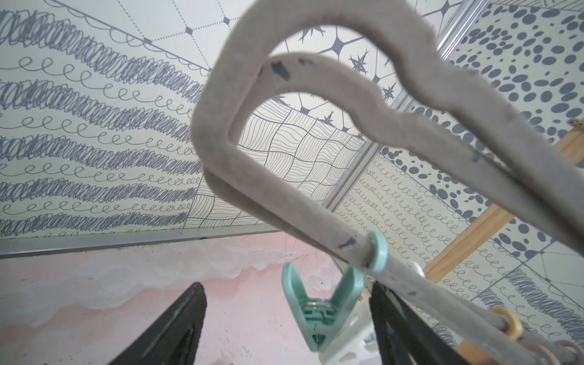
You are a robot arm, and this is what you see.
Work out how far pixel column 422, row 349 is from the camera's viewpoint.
~6.1cm
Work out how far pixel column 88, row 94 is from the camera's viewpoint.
~21.5cm
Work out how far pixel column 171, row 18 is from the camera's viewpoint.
~21.3cm
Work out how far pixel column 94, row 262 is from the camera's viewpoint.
~27.1cm
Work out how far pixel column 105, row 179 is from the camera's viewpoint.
~27.3cm
